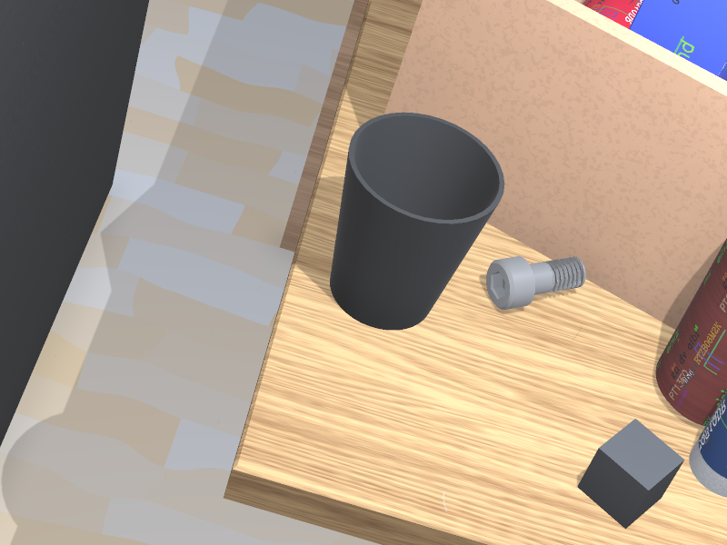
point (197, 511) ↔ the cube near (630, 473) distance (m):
0.86
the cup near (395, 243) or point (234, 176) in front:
cup near (395, 243)
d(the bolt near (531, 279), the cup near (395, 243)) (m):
0.12
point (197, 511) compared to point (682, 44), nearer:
point (682, 44)
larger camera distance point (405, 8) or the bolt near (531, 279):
point (405, 8)
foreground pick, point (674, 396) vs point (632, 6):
point (674, 396)
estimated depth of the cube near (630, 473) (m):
0.93
